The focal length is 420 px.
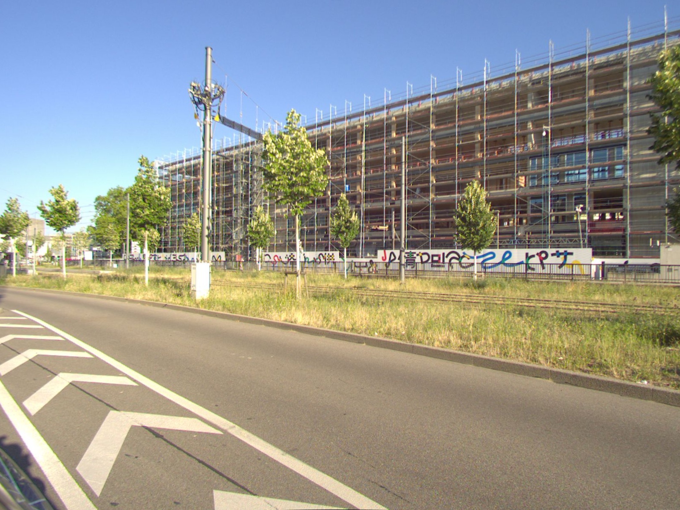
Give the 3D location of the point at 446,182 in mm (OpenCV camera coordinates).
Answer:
(13810, -9099, 55000)

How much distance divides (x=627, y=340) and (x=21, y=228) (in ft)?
126

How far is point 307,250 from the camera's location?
202 feet

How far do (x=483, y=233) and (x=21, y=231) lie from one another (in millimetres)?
33389

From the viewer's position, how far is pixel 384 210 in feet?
171

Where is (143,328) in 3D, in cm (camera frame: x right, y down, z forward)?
(-420, 154, 907)

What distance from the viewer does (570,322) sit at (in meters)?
10.7

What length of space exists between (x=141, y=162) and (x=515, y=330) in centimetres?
1820

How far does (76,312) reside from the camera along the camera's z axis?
1238 centimetres

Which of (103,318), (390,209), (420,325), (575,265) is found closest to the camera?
(420,325)

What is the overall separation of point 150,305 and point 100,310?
141cm

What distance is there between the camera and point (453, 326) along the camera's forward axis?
332 inches

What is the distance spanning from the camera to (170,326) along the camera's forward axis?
31.3 feet

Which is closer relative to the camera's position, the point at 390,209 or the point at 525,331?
the point at 525,331

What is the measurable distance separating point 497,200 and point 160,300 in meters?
38.2

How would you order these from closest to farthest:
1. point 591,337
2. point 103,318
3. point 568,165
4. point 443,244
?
point 591,337, point 103,318, point 568,165, point 443,244

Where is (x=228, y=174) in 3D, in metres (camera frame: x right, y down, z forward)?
(-18.71, -13.18, 71.33)

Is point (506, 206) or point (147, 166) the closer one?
point (147, 166)

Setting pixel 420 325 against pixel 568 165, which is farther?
pixel 568 165

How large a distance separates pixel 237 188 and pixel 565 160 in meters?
50.6

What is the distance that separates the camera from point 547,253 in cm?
3506

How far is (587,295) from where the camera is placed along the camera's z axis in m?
18.1

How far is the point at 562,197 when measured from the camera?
137ft
